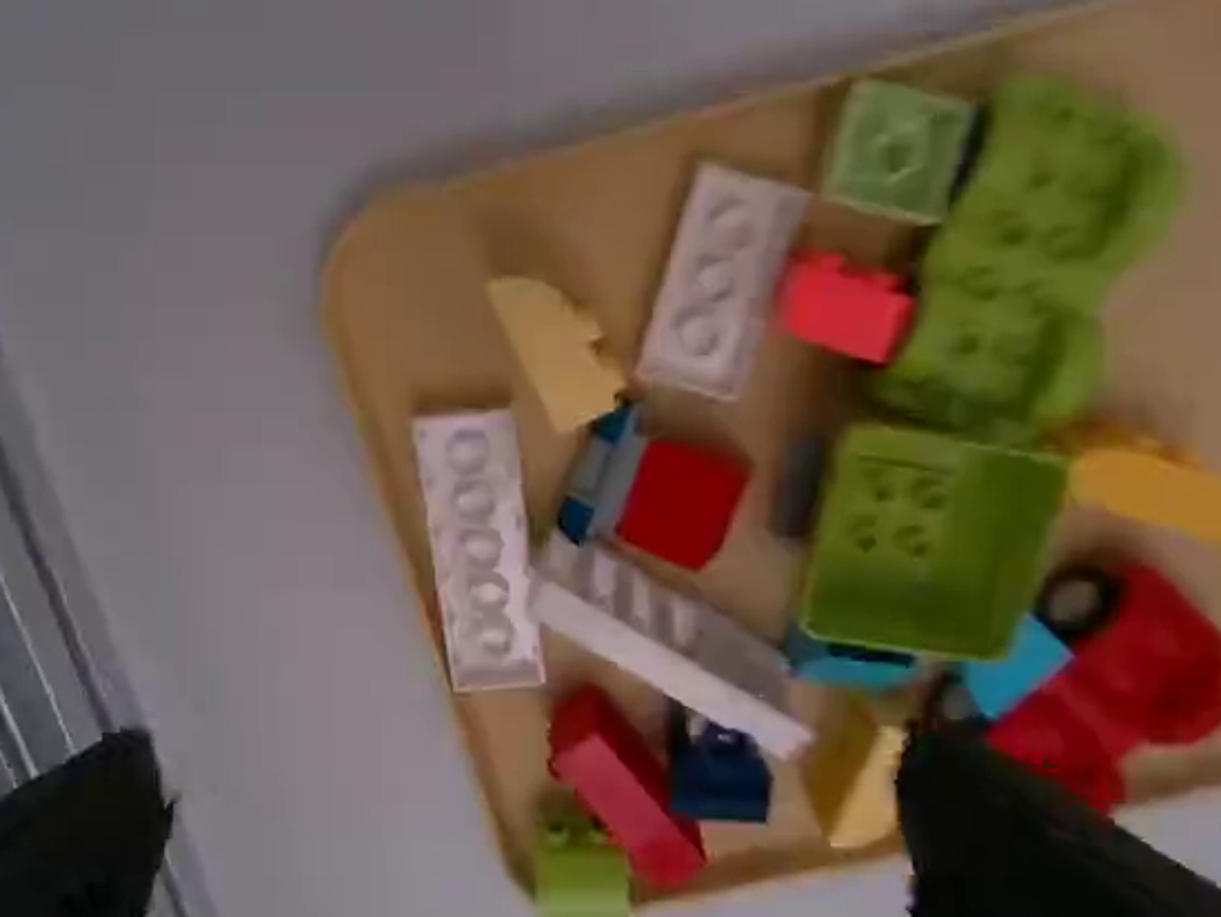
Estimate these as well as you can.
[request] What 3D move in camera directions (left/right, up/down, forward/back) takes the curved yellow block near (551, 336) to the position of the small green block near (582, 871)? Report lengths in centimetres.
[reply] 1.2 centimeters to the right, 18.1 centimeters down, 5.0 centimeters forward
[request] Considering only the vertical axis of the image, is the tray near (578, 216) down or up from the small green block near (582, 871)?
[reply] Up
